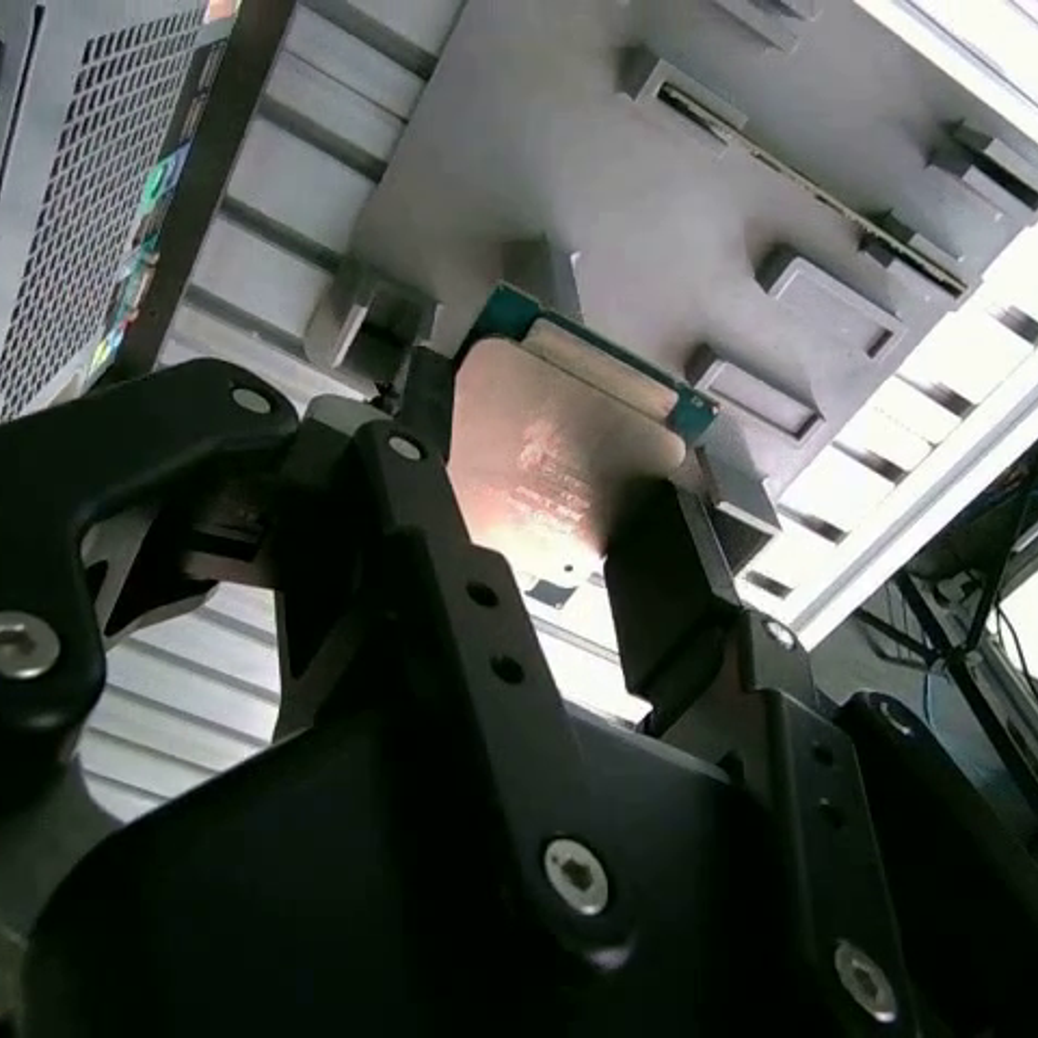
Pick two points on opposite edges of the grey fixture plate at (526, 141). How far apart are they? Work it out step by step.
Real span ≈ 21.5 cm
Opposite edges: (438, 71), (935, 320)
Span in the image = sqrt((935 - 438)^2 + (320 - 71)^2) = 556 px
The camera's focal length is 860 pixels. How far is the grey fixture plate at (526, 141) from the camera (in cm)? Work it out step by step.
Depth = focal length * real span / span in the image = 860 * 21.5 / 556 = 33.3 cm
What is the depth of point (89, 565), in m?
0.083
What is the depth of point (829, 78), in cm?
29.1
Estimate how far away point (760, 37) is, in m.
0.279
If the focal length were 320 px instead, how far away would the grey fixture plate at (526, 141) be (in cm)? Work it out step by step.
Depth = focal length * real span / span in the image = 320 * 21.5 / 556 = 12.4 cm
